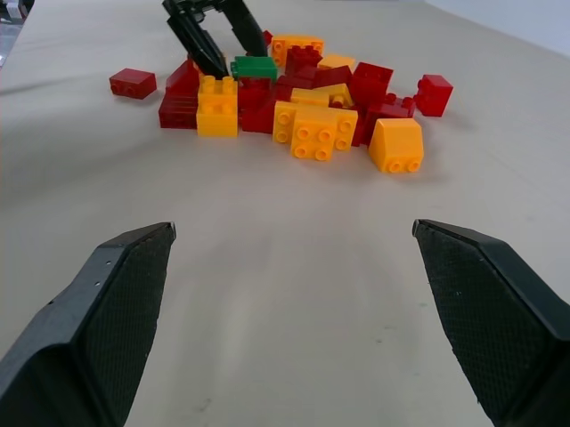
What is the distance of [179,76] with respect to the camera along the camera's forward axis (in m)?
0.305

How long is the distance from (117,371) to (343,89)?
10.62 inches

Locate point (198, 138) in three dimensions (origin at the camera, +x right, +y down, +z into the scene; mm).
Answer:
(-63, -56, 272)

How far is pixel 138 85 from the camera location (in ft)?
0.990

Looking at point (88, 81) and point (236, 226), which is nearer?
point (236, 226)

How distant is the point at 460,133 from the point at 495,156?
39mm

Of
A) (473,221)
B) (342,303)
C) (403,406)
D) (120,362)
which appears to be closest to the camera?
(120,362)

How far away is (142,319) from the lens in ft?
0.253

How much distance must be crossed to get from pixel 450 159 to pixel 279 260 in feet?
0.592

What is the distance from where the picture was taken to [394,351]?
0.147 m

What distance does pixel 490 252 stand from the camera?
73 millimetres

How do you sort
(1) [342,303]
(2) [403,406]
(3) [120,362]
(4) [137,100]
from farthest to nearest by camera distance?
(4) [137,100]
(1) [342,303]
(2) [403,406]
(3) [120,362]

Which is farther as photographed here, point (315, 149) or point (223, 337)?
point (315, 149)

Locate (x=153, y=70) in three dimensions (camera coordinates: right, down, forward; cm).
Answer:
(-13.0, -14.5, 36.1)

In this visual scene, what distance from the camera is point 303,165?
256mm

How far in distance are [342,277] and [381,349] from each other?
0.042m

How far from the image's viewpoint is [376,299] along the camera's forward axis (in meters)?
0.170

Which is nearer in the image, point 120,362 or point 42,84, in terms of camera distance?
point 120,362

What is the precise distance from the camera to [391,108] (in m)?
0.281

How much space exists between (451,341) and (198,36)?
0.959ft

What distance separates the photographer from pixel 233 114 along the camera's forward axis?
0.268 m

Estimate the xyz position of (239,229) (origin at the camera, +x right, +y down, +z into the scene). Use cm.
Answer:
(-2.3, 1.1, 20.0)

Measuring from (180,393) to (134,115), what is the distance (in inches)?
9.13
